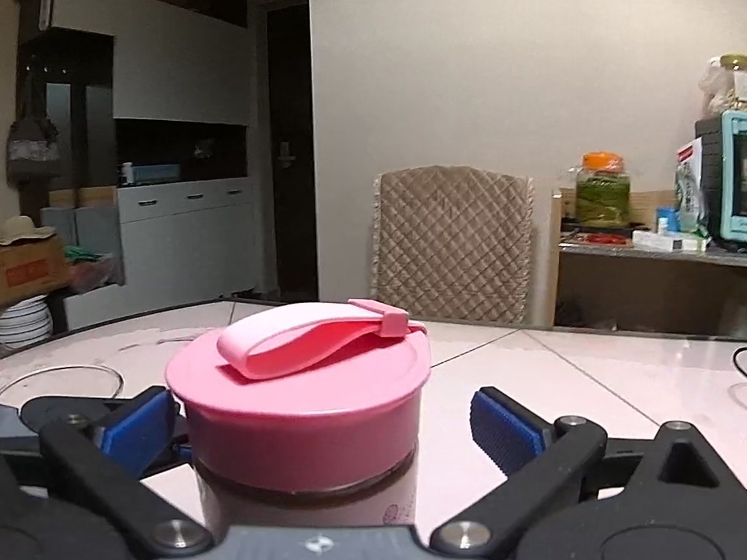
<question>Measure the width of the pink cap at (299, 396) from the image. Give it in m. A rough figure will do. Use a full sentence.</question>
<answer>A gripper closing on the pink cap at (299, 396) needs an opening of about 0.06 m.</answer>
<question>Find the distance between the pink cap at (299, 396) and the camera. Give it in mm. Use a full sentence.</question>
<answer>The range from the camera to the pink cap at (299, 396) is 124 mm.</answer>
